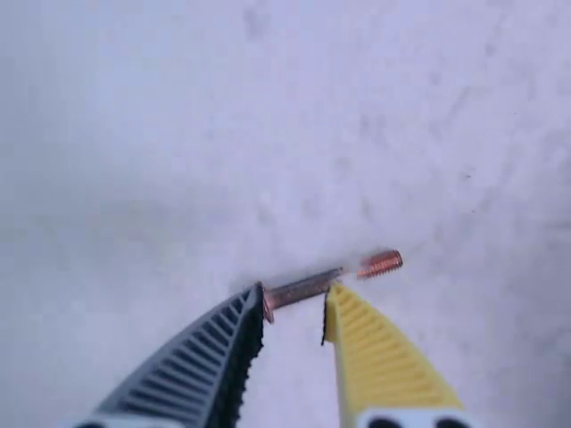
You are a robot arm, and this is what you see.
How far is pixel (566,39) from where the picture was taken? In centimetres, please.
I'd say 17.0 centimetres.
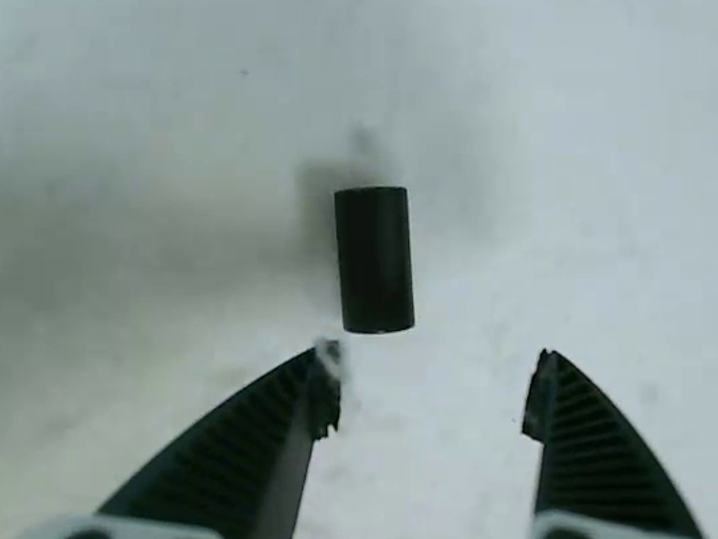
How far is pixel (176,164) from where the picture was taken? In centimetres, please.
I'd say 13.4 centimetres.
